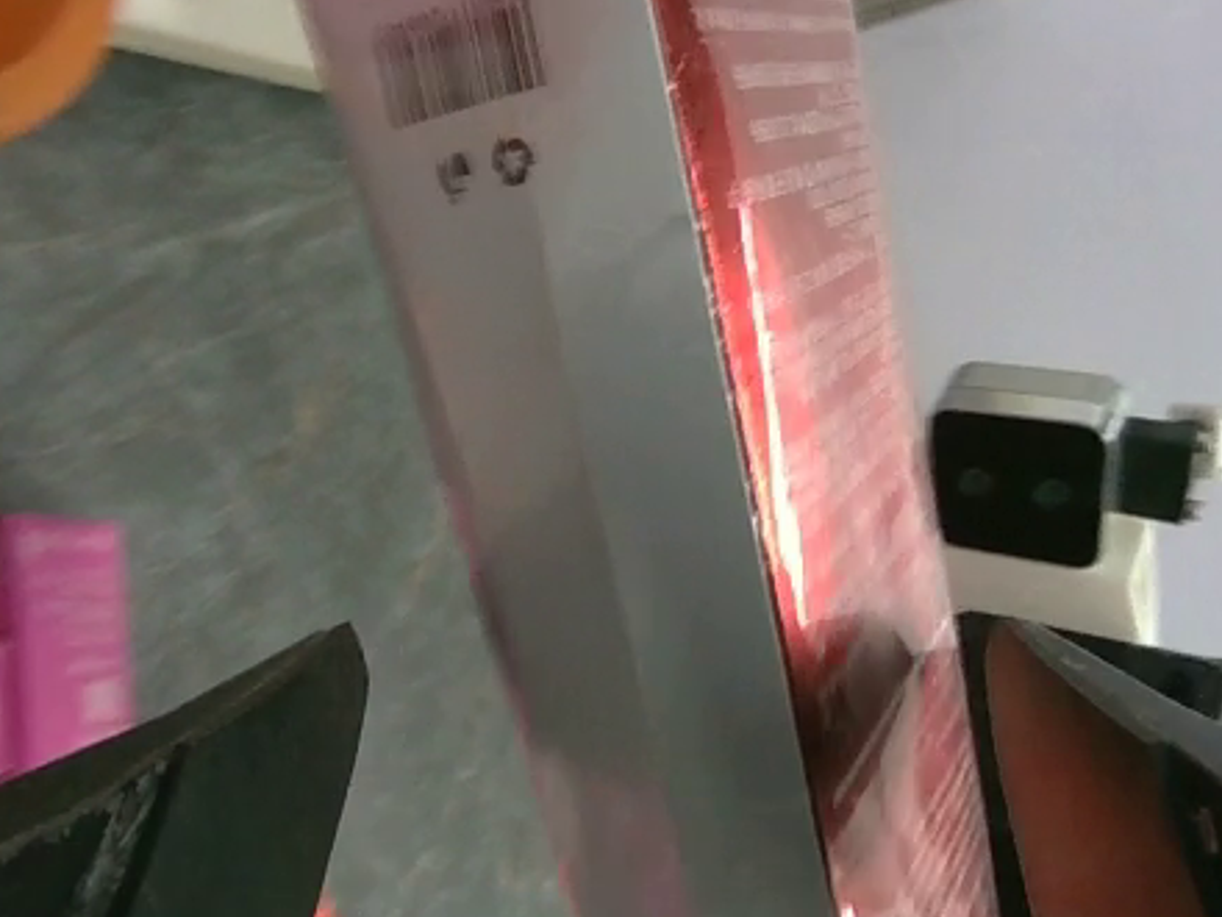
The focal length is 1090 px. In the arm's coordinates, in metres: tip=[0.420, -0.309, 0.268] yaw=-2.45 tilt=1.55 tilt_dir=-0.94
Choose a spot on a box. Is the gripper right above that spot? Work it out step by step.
Box: at (587, 43)
Going straight down, the gripper lands at: (673, 649)
Gap right in the picture ≈ -0.073 m
Gap up in the picture ≈ 0.020 m
Picture right, in the arm's axes = (cos(yaw), sin(yaw)) = (cos(-2.45), sin(-2.45)) = (-0.770, -0.638)
Picture up, in the arm's axes = (-sin(yaw), cos(yaw)) = (0.638, -0.770)
Move = gap right × picture right + gap up × picture up = -0.073 × (-0.770, -0.638) + 0.020 × (0.638, -0.770) = (0.069, 0.031) m
Goal = tip + move = (0.420, -0.309) + (0.069, 0.031) = (0.489, -0.278) m
Length of the move = √(0.069² + 0.031²) = 0.076 m
Lined up (within 0.02 m)? 0.076 ≥ 0.02, so no
